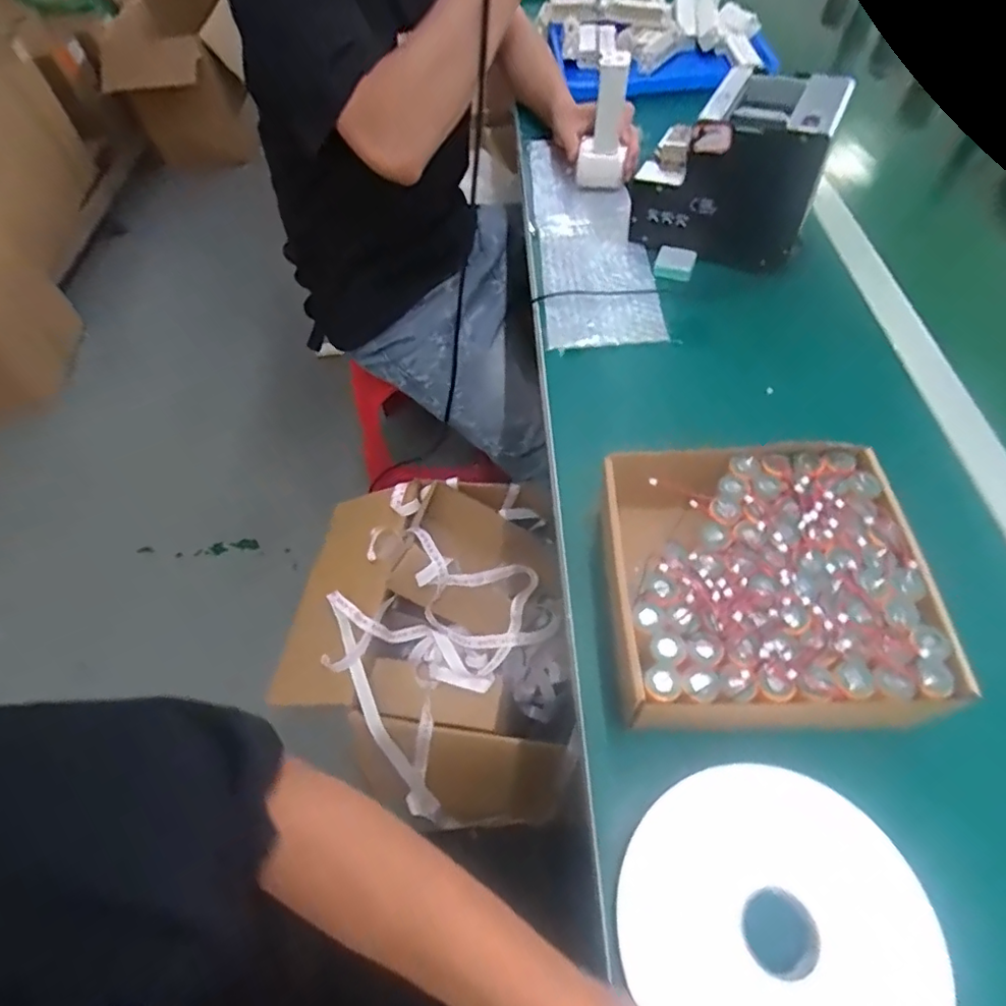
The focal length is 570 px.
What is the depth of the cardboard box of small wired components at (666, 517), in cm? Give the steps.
Endpoints: (608, 603), (945, 603)
True size: about 23.3 cm
Size in the image = 945 - 608 = 337 px
Distance from the camera = focal length * true size / size in the image = 570 * 23.3 / 337 = 39.4 cm
